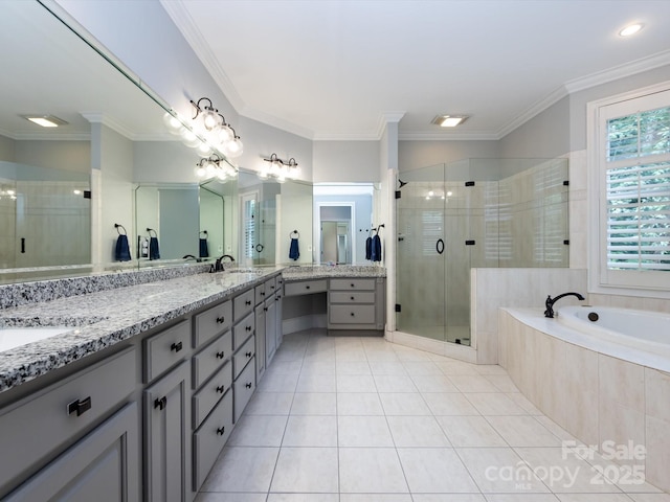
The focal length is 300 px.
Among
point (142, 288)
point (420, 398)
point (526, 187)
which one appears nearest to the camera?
point (142, 288)

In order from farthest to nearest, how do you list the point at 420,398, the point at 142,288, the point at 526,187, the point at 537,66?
the point at 526,187, the point at 537,66, the point at 420,398, the point at 142,288

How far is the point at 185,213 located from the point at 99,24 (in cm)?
110

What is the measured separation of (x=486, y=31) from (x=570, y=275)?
2.12m

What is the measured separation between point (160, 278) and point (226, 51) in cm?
177

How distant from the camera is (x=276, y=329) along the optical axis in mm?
2738

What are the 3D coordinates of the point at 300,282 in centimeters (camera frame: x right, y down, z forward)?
(-38, 35, 327)

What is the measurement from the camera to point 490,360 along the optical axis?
8.89ft

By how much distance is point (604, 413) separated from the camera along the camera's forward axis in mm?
1519

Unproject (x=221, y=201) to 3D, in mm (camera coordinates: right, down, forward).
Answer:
(-1048, -459, 2730)

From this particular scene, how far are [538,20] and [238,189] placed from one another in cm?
276

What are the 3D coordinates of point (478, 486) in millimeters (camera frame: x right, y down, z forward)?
(642, 1053, 1319)

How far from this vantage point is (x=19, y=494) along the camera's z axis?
1.54ft

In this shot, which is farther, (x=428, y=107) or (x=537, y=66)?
(x=428, y=107)

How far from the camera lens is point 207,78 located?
239 cm

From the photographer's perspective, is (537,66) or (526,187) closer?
(537,66)

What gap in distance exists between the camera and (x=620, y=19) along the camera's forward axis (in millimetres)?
1950

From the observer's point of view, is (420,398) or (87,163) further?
(420,398)

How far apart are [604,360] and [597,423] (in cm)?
33

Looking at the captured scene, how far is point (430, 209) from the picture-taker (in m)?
3.33

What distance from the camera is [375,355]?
2920 millimetres

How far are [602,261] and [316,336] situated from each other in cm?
286

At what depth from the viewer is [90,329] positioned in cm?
68
